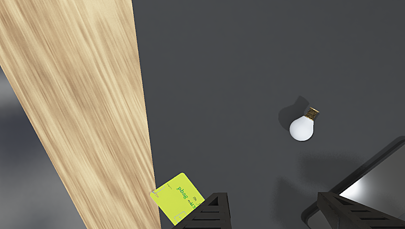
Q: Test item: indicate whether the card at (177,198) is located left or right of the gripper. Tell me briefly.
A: Left, I think.
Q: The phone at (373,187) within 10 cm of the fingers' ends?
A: no
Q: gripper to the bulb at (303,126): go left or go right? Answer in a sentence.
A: That's right.
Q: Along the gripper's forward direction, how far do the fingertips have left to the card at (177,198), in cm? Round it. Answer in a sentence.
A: That'd be 21 cm.
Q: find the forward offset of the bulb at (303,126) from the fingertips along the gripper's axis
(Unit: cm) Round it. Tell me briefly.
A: 18 cm or so.
